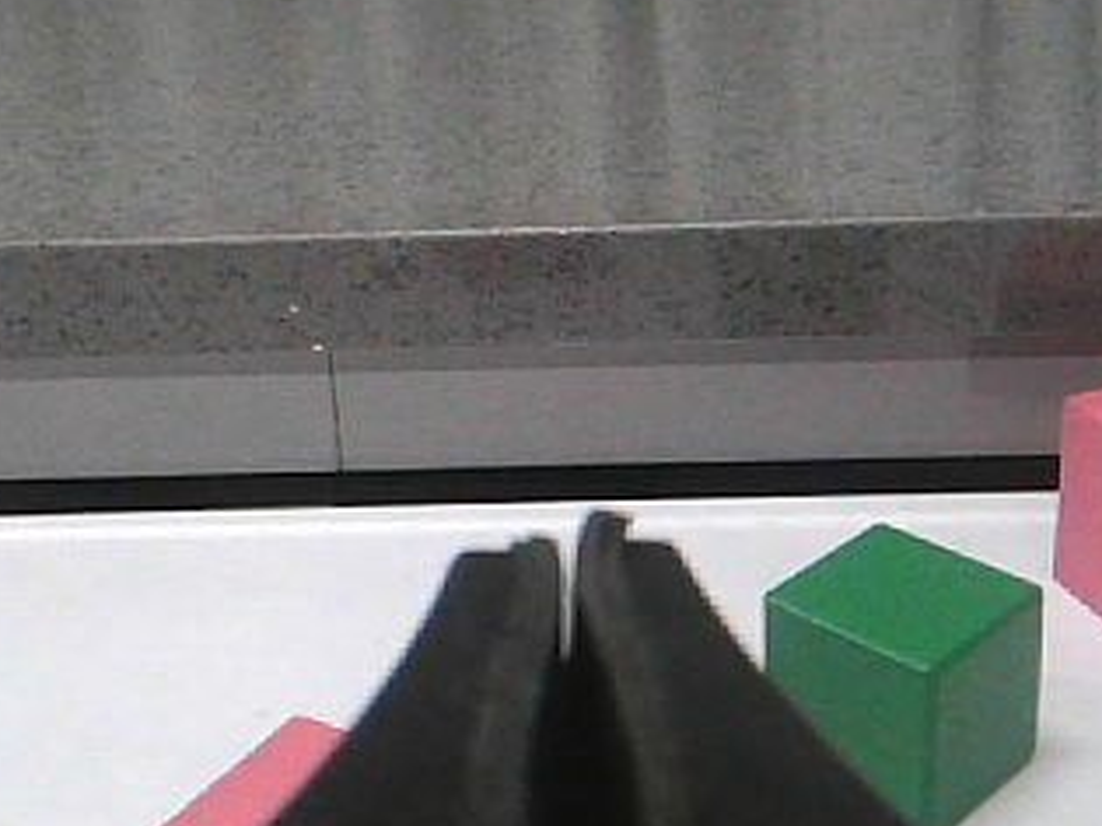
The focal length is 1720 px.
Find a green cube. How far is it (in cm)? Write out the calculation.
Position in the image: (904, 642)
Opposite edges: (834, 552), (1022, 765)
Span in pixels = √((1022 - 834)² + (765 - 552)²) = 284 px
Actual span ≈ 6.7 cm
Depth = focal length · actual span / span in pixels = 1720 · 6.7 / 284 = 40.6 cm
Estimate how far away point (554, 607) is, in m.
0.10
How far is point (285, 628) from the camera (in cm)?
50.3
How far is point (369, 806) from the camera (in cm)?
7.9
